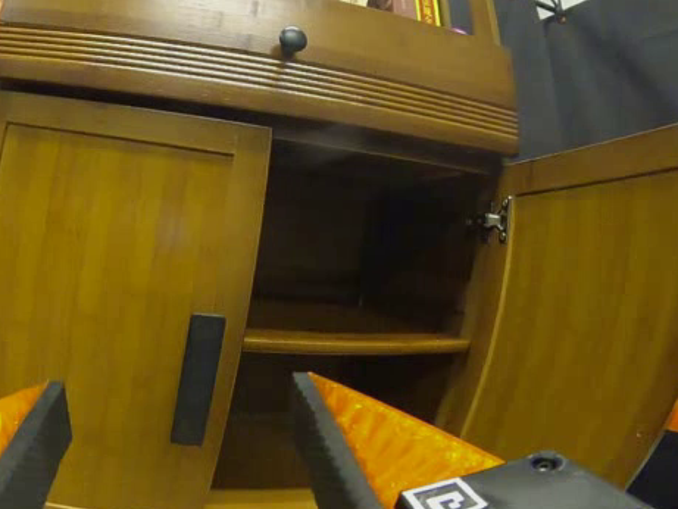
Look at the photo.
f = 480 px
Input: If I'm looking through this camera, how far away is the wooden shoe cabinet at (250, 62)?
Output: 39.7 cm.
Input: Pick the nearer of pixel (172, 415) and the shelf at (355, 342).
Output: Pixel (172, 415).
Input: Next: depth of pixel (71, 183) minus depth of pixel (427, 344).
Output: -15.7 cm.
